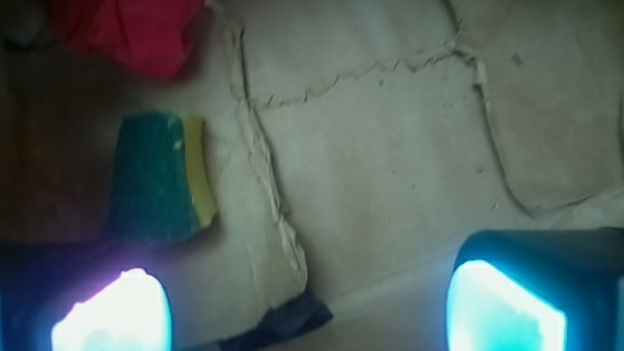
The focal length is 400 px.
Q: How much jaw opening does the green sponge require (cm)?
A: Just about 4 cm.
Q: Work out how far the red cloth is from the camera's viewpoint. Use cm.
A: About 14 cm from the camera.
Q: Find the distance between the green sponge and the camera. Use cm.
A: Roughly 15 cm from the viewpoint.
